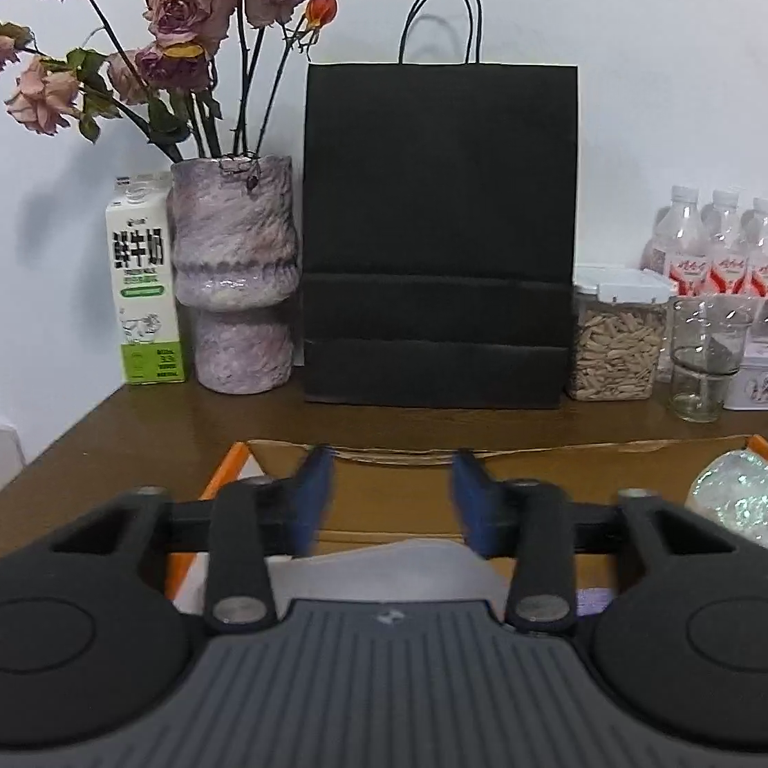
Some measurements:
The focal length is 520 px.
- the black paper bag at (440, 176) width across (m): 0.252
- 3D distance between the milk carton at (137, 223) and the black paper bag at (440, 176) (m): 0.321
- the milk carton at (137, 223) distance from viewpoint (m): 0.498
